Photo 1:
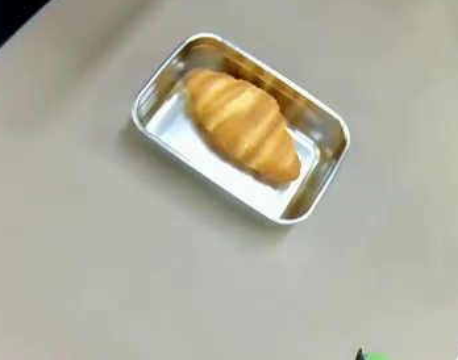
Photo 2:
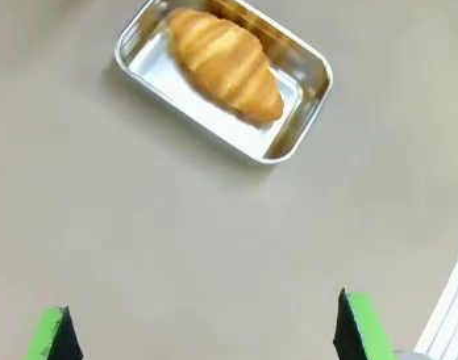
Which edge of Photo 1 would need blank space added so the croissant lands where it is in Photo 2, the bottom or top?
bottom
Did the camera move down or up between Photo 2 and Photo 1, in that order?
up
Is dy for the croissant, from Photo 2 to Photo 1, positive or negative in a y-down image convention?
positive
